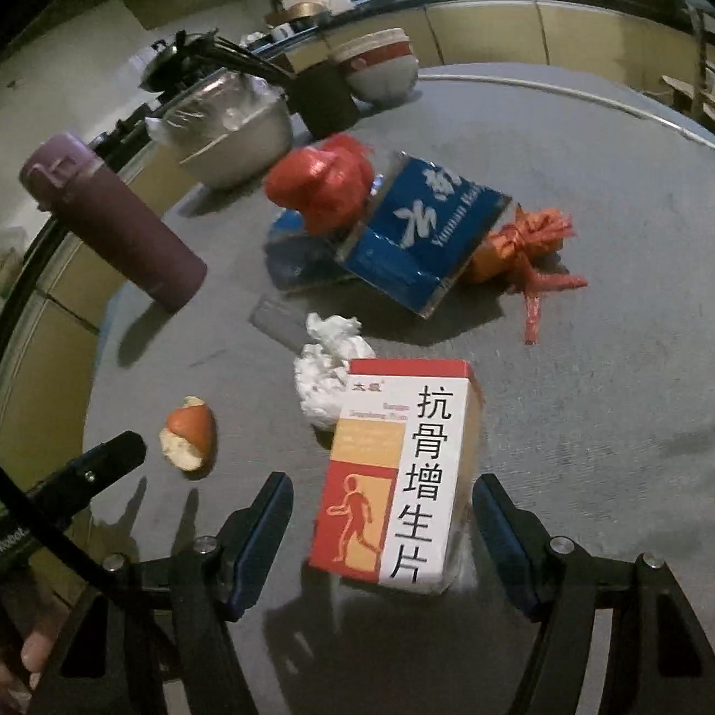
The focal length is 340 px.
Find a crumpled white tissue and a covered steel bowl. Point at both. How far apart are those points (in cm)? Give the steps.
Crumpled white tissue: at (327, 374), depth ≈ 15.6 cm
Covered steel bowl: at (231, 137), depth ≈ 29.0 cm
Gap in the image plane ≈ 32.7 cm
Depth gap = 29.0 − 15.6 = 13.4 cm
Distance = √(gap in the image plane² + depth gap²) = √(32.7² + 13.4²) = 35.3 cm
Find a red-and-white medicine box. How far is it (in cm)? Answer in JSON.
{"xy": [401, 473], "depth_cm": 11.0}
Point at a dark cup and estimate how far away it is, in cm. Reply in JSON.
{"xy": [322, 102], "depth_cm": 30.8}
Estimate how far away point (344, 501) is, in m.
0.11
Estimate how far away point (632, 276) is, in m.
0.15
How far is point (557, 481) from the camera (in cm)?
12.8
